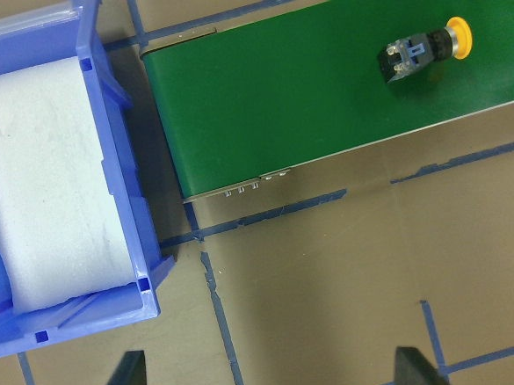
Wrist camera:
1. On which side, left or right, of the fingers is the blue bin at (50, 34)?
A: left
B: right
A
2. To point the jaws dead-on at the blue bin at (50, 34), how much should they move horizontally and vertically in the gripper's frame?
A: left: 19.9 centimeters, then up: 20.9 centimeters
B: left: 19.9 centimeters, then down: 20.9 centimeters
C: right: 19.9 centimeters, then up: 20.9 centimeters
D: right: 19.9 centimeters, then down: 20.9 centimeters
A
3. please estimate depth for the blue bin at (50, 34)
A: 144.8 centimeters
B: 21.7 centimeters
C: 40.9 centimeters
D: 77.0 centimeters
C
